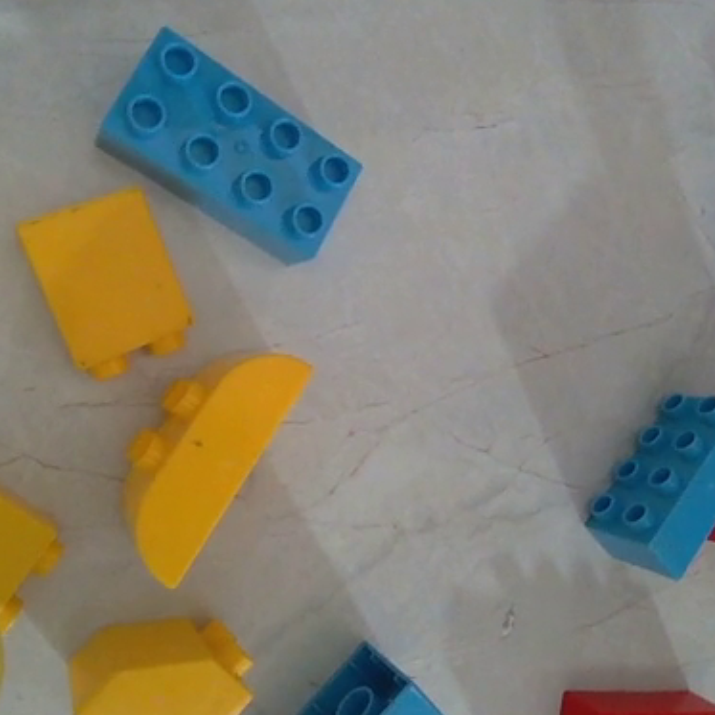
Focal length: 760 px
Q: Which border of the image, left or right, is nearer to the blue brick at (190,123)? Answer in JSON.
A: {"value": "left"}
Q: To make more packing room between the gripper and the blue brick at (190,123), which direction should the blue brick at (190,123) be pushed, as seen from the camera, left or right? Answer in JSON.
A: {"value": "left"}
